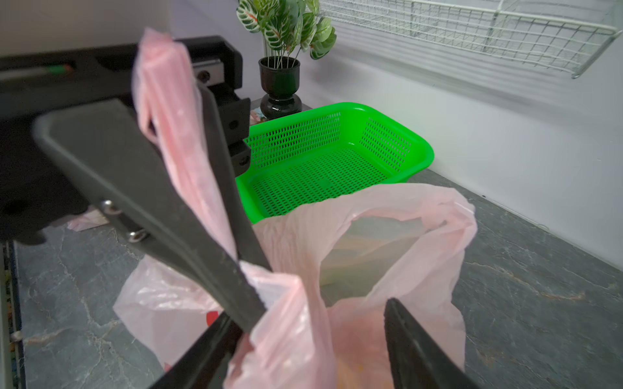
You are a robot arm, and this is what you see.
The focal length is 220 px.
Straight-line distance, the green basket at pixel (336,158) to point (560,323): 44.8 centimeters.
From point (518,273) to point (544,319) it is 6.7 centimeters.
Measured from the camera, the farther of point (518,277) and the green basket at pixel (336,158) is the green basket at pixel (336,158).
